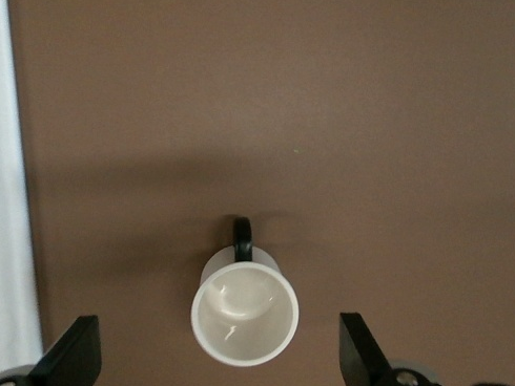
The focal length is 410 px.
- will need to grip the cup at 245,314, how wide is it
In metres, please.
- 0.091 metres.
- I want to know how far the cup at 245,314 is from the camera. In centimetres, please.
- 43.4 centimetres.
